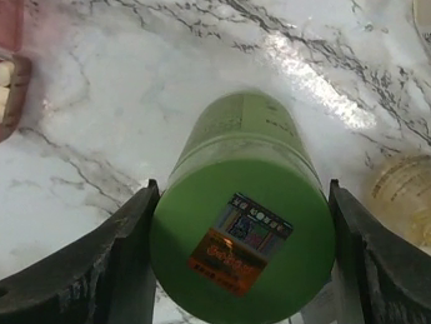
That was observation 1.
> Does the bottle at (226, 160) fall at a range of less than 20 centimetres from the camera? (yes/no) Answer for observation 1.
yes
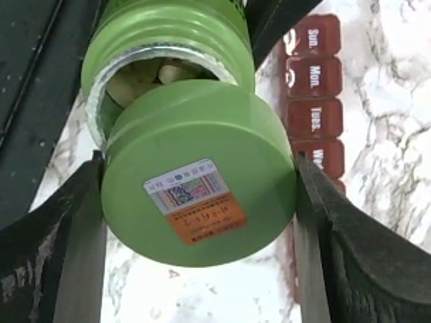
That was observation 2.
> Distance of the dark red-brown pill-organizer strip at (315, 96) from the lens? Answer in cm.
It's 37.6 centimetres away.
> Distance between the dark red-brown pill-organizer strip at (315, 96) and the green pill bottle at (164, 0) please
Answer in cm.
Approximately 24.4 centimetres.
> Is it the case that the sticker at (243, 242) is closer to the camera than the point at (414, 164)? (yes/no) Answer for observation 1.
yes
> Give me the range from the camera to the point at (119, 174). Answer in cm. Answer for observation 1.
Roughly 24.3 centimetres from the viewpoint.
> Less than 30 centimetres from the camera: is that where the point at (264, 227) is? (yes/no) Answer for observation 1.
yes
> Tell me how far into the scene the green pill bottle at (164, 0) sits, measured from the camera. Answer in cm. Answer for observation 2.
Depth: 14.7 centimetres.
